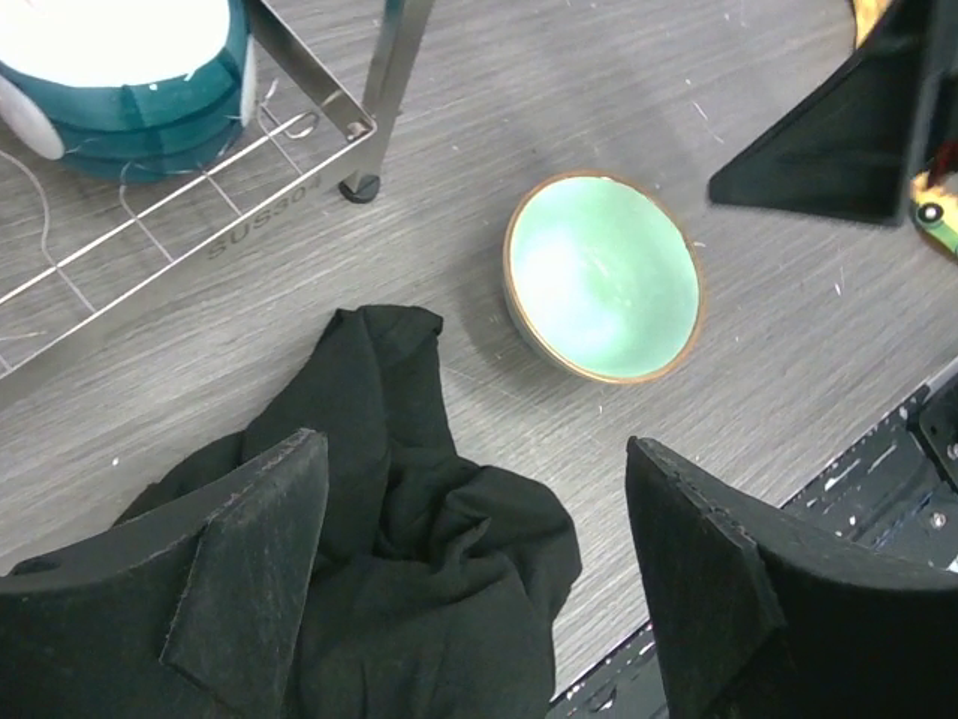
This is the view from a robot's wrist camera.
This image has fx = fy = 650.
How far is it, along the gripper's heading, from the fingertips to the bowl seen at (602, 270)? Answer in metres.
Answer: 0.213
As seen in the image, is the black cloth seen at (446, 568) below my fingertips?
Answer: yes
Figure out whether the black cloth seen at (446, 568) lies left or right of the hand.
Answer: left
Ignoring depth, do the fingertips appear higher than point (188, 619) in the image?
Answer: yes
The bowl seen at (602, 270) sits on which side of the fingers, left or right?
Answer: right
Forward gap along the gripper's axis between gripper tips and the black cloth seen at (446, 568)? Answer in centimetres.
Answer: 1.6
